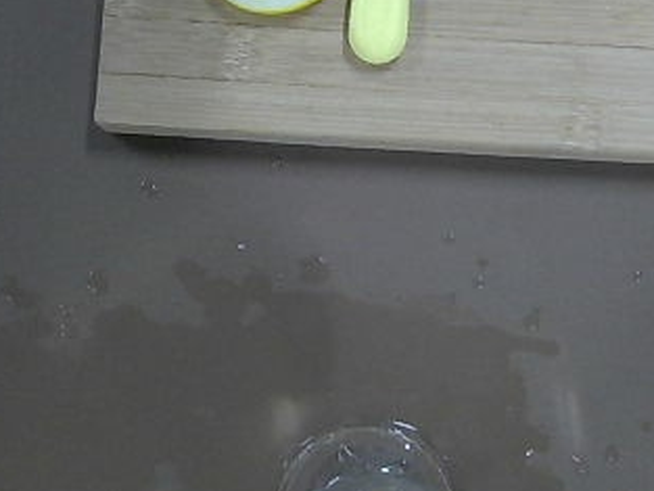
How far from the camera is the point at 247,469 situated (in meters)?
0.375

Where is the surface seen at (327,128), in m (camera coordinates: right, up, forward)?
(0.000, 0.044, 0.365)

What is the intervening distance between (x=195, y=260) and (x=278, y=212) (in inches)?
1.49

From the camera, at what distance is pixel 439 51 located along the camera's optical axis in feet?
1.201

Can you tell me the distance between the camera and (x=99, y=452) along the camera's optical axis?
1.237 feet

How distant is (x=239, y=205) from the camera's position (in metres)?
0.381

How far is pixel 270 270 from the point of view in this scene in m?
0.380

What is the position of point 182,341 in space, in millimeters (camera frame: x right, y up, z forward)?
(-56, -37, 379)

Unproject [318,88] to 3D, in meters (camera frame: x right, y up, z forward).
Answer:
(-0.003, 0.060, 0.366)

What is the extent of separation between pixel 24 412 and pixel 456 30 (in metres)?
0.223

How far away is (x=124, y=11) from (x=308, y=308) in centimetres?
13.4

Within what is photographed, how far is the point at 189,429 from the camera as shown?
37.7 centimetres

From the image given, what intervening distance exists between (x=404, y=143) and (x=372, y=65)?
0.104ft

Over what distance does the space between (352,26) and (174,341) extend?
0.458 ft

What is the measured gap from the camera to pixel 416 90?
365mm

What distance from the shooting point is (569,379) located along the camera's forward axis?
1.228ft

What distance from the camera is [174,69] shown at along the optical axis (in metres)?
0.367

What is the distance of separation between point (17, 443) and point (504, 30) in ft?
0.807
